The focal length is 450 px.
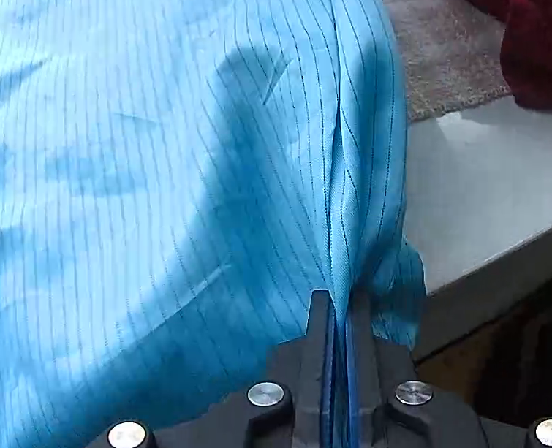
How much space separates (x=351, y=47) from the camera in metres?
0.134

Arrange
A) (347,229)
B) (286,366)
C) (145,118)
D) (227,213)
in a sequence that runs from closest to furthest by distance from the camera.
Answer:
(286,366), (347,229), (227,213), (145,118)

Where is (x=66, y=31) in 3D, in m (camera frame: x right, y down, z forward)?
(-0.118, -0.101, 0.212)

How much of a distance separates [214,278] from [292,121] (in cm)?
6.1

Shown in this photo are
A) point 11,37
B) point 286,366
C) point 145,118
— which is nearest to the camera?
point 286,366

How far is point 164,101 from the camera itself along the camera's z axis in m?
0.180

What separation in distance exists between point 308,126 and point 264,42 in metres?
0.051

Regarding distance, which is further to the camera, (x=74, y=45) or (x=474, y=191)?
(x=74, y=45)

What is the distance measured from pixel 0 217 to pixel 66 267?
4.3 centimetres

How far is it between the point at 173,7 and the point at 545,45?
7.14 inches

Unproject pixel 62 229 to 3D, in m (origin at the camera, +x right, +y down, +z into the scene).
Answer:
(-0.082, 0.004, 0.158)

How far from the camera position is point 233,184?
15.3 centimetres

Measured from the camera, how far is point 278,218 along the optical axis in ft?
0.491

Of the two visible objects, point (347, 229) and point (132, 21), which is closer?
point (347, 229)

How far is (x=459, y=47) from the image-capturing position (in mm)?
197

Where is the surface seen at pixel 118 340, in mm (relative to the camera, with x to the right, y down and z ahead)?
(-50, 37, 132)

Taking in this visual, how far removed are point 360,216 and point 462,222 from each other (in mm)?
61

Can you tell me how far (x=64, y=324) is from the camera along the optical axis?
0.139 metres

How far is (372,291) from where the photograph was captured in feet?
0.400

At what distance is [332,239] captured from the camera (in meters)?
0.118

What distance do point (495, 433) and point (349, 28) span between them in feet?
0.413

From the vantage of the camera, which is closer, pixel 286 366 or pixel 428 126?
pixel 286 366

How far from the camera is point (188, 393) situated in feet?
0.445
